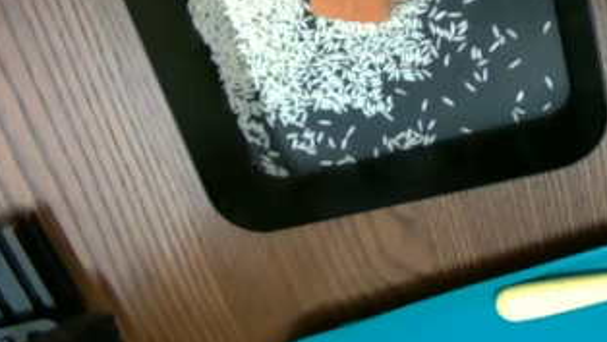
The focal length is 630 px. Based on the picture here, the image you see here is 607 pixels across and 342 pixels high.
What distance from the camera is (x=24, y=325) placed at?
0.388 m

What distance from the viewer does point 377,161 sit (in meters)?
0.321

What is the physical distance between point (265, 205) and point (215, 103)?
5.7 centimetres

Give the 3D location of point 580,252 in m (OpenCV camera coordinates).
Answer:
(0.143, 0.043, 0.308)

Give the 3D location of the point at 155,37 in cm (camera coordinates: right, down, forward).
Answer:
(-6.4, -6.0, 29.3)

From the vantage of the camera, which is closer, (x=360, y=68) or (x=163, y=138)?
(x=360, y=68)

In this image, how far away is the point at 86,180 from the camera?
1.212 feet

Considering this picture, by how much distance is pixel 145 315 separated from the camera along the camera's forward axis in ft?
1.320

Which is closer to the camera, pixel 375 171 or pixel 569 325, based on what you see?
pixel 375 171

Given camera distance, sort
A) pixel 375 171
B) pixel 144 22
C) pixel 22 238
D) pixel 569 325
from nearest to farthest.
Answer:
pixel 144 22
pixel 375 171
pixel 569 325
pixel 22 238

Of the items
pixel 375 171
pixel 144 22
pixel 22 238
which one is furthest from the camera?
pixel 22 238

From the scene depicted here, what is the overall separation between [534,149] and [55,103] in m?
0.246

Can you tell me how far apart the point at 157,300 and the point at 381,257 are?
5.39 inches

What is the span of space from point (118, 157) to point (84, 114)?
0.092ft

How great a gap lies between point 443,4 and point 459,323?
18.2 centimetres

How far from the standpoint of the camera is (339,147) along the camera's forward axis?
1.065ft

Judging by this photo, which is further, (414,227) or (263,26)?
(414,227)

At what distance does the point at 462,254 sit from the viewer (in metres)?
0.339

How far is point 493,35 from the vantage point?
281 millimetres

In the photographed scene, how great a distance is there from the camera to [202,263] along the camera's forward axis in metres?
0.377

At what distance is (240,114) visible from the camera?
32.9 cm

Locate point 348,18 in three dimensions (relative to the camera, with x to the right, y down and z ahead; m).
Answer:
(0.020, -0.067, 0.274)

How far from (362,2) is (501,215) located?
5.40 inches
